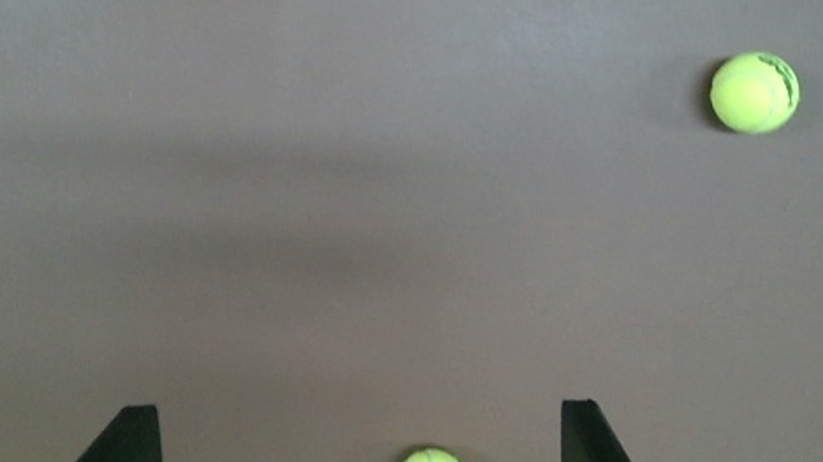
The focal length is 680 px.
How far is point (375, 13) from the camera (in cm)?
60.4
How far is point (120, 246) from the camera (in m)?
0.643
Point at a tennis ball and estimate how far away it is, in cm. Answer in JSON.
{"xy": [757, 92], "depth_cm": 54.6}
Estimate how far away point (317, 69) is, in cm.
61.3
